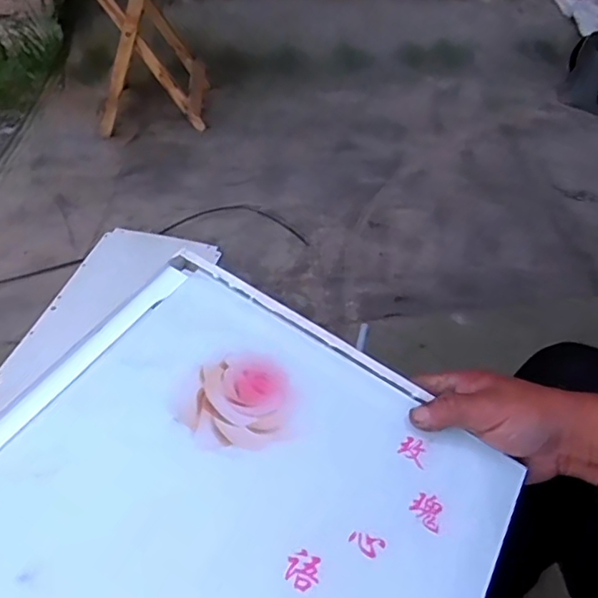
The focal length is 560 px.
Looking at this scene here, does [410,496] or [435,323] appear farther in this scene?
[435,323]

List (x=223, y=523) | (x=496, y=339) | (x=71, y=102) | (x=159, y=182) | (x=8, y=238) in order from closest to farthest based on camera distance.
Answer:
(x=223, y=523) < (x=496, y=339) < (x=8, y=238) < (x=159, y=182) < (x=71, y=102)

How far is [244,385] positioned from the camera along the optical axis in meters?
0.407

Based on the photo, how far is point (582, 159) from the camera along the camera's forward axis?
1.453m

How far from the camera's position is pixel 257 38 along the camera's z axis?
2065mm

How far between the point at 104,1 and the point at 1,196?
0.548 metres

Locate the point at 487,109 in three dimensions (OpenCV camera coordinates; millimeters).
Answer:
(579, -583, 1670)

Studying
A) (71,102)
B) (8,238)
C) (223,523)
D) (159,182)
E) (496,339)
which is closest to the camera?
(223,523)

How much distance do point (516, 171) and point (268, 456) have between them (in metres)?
1.291

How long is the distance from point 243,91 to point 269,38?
249 millimetres

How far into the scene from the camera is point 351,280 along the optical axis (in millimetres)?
1246

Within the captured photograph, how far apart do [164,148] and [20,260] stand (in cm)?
51.6

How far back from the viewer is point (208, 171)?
1582 mm

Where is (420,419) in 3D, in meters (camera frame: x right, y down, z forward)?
(0.086, 0.085, 0.399)

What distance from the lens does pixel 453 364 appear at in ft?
3.547

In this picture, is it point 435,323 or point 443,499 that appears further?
point 435,323

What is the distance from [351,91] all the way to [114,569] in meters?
1.746

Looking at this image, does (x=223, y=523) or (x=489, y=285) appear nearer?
(x=223, y=523)

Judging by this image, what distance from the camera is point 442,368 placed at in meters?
1.084

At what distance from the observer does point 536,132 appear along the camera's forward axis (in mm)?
1574

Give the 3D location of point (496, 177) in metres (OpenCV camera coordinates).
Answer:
(0.523, -0.323, 1.451)

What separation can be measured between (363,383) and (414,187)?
1.125 meters

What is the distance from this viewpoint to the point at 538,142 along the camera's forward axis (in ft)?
5.015
